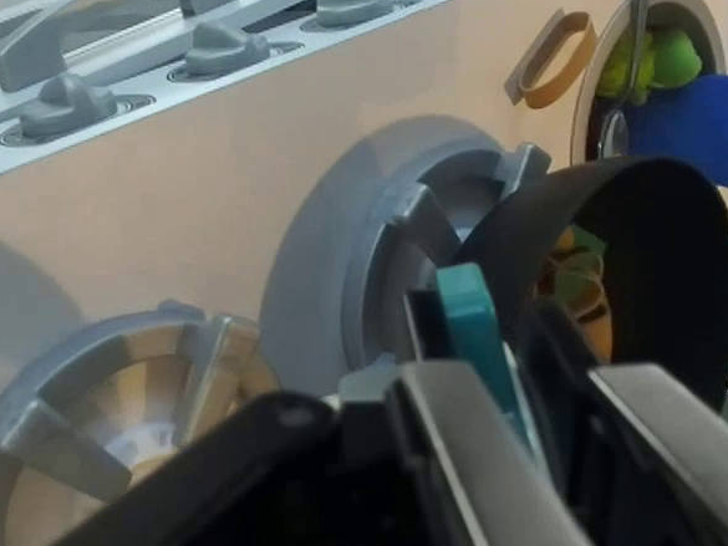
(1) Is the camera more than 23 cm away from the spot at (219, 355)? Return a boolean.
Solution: true
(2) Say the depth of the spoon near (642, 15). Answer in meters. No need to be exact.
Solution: 0.48 m
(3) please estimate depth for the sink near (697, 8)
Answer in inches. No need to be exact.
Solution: 21 in
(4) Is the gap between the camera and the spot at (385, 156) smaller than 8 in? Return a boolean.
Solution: false
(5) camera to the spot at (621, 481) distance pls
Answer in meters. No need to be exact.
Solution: 0.13 m
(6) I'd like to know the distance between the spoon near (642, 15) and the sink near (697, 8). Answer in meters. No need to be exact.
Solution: 0.07 m
